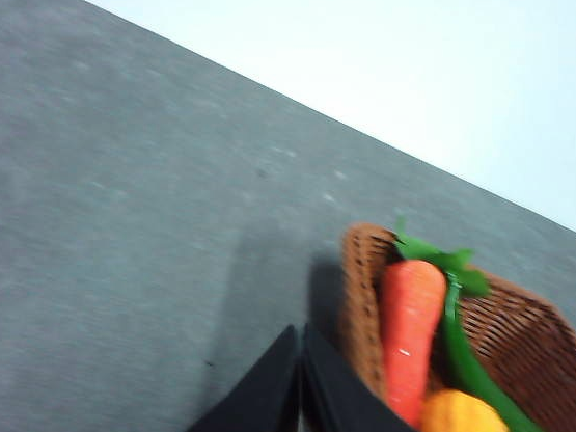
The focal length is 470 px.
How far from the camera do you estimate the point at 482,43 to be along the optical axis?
66.7 cm

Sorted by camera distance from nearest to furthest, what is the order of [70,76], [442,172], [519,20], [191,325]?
[191,325], [70,76], [519,20], [442,172]

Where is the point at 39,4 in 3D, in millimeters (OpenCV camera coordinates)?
(-300, -256, 589)

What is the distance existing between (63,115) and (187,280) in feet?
0.658

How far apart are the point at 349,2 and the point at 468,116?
0.250 metres

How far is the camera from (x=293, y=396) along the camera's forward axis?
10.2 centimetres

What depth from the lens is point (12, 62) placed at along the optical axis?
0.442m

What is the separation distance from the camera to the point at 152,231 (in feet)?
1.106

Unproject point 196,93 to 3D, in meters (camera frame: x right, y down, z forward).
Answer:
(-0.110, -0.147, 0.577)

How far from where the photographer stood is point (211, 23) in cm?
67.7

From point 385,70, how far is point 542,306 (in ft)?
1.457

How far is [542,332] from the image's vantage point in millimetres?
354

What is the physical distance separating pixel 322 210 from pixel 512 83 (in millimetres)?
414

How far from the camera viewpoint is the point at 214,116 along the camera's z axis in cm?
54.5

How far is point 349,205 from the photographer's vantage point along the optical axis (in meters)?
0.512

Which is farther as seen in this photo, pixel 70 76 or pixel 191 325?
pixel 70 76

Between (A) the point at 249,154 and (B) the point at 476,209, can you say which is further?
(B) the point at 476,209

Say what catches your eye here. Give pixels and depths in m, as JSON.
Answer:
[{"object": "basket", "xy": [521, 332], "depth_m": 0.363}]
